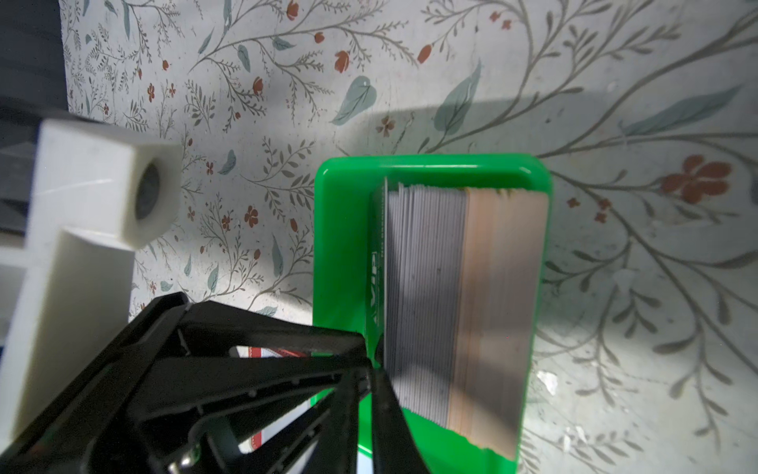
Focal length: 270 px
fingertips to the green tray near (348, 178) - 8 cm
